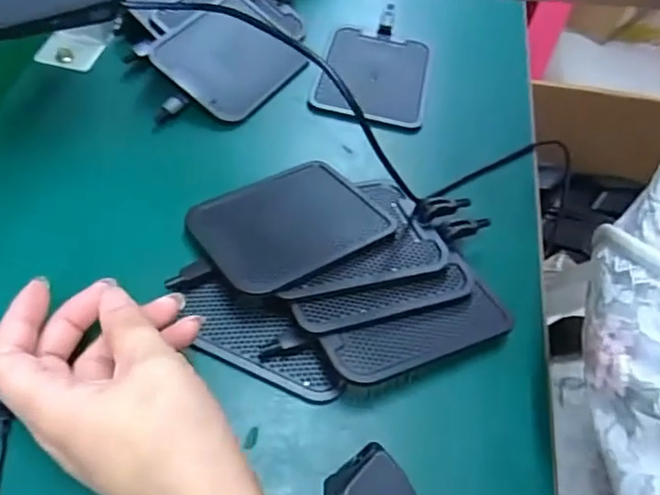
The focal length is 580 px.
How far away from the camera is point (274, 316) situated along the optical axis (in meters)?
0.30

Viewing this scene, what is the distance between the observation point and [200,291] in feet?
1.00

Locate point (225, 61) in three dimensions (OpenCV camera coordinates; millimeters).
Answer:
(-72, -128, 394)

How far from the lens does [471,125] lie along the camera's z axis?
400 mm

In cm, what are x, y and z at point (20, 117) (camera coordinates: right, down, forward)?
(-19.8, -8.3, 35.7)

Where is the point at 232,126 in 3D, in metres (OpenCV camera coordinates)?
(-0.065, -0.079, 0.377)

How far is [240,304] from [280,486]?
0.09 metres

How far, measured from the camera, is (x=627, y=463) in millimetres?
224

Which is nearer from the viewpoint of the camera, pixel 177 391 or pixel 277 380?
pixel 177 391

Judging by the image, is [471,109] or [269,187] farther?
[471,109]

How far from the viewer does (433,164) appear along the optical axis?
0.38m

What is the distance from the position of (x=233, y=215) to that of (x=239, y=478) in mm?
160

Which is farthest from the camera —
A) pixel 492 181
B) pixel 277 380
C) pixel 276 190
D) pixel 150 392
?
pixel 492 181

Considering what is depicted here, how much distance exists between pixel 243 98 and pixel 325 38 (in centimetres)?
9.9

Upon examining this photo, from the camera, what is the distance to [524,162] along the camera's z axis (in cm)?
39.0

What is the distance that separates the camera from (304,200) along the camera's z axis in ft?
1.11

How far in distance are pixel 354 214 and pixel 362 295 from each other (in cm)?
5.5

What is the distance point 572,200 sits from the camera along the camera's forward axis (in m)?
1.09

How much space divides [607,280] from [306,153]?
208 mm

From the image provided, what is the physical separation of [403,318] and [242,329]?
8.1 centimetres

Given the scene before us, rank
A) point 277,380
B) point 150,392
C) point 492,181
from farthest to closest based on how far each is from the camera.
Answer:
point 492,181
point 277,380
point 150,392

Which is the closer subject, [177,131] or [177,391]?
[177,391]

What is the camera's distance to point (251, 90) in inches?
15.35
